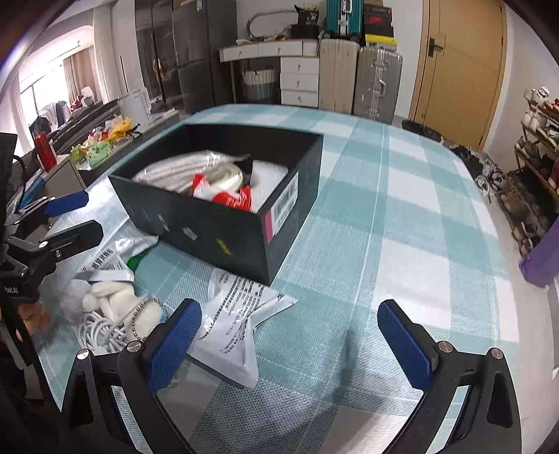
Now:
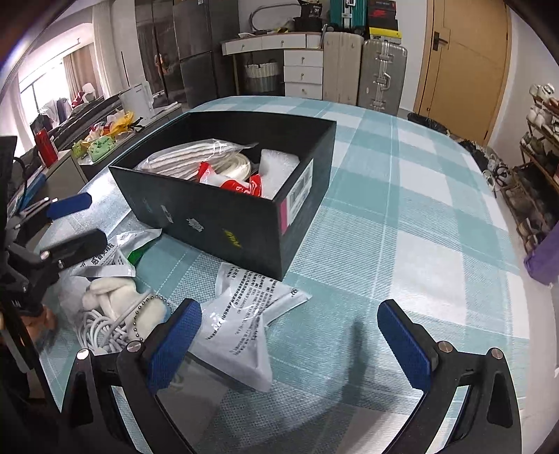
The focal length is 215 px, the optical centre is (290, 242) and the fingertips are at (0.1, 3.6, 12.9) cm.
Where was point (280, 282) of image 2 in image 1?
[268, 287]
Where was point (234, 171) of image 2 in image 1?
[226, 182]
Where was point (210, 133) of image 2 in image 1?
[205, 144]
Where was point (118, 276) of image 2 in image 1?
[118, 280]
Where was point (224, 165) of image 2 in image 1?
[218, 176]
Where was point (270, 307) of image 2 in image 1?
[257, 311]
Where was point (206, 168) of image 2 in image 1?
[200, 179]
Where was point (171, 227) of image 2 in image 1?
[167, 235]
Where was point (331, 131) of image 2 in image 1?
[318, 144]
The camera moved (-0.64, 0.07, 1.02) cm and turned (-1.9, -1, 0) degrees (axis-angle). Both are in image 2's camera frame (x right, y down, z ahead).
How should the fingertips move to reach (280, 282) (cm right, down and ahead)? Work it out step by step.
In image 1: (268, 287)
Lens distortion: small
Corrected for the turn = (268, 287) rotated by (1.9, 1, 0) degrees = (272, 280)
Parallax in x = 272 − 280 = -8 px, too small to triangulate
Depth by eye ≈ 14.0 cm
Right of the camera = (x − centre x) × depth ÷ focal length = (280 − 290) × 14.0 ÷ 215 = -0.7 cm
Down from the camera = (y − centre y) × depth ÷ focal length = (282 − 242) × 14.0 ÷ 215 = 2.6 cm
Offset = (right, down, depth) − fingertips = (-0.7, 2.6, 14.0) − (0.1, 3.6, 12.9) = (-0.8, -1.0, 1.1) cm
If I closed now, would that point be between the fingertips? maybe
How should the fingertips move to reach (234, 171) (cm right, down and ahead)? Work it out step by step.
In image 1: (226, 182)
Lens distortion: small
Corrected for the turn = (226, 182) rotated by (1.9, 1, 0) degrees = (229, 175)
Parallax in x = 229 − 234 = -5 px, too small to triangulate
Depth by eye ≈ 20.2 cm
Right of the camera ≈ -5.6 cm
Down from the camera ≈ -7.0 cm
Offset = (right, down, depth) − fingertips = (-5.6, -7.0, 20.2) − (0.1, 3.6, 12.9) = (-5.7, -10.6, 7.3) cm
If I closed now, would that point be between the fingertips? no
